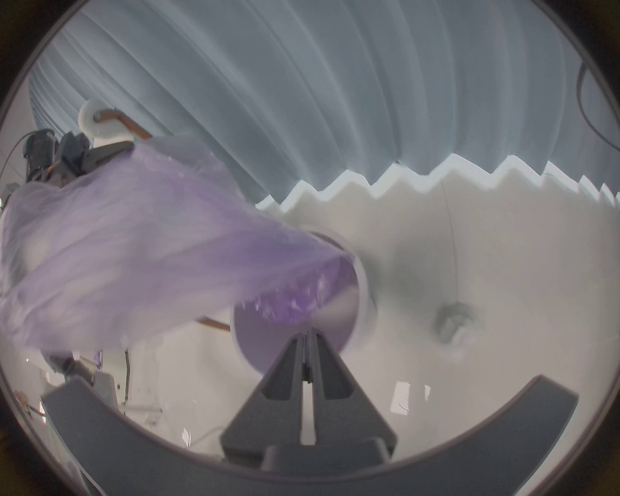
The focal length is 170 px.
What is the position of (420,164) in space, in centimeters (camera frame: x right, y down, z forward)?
(32.2, -24.3, 39.2)

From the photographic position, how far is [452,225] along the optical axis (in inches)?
13.53

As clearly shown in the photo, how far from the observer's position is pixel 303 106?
0.37 m

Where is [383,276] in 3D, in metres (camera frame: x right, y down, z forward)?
(0.185, 0.068, 0.391)

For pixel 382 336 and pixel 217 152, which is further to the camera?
pixel 217 152

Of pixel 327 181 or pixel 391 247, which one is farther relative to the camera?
pixel 327 181

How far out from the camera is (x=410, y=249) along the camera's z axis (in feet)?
1.26

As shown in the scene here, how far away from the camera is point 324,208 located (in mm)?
592

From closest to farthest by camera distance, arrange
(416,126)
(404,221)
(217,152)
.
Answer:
(416,126), (404,221), (217,152)

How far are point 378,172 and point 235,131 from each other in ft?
1.53

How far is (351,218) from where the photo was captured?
51.4 centimetres

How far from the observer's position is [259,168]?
0.54 metres

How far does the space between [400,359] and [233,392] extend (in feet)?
1.75

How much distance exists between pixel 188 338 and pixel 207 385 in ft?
0.99

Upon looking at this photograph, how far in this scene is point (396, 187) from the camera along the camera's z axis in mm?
473

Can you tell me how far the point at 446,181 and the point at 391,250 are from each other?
288mm

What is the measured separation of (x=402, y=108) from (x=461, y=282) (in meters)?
0.42

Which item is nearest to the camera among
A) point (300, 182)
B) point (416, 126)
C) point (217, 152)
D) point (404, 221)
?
point (416, 126)

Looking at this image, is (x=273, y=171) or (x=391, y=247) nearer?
(x=391, y=247)

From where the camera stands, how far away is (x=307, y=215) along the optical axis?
2.047ft

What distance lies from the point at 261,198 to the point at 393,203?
0.58 metres

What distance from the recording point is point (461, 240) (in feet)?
1.05

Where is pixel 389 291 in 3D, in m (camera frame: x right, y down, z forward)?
(0.193, 0.100, 0.367)
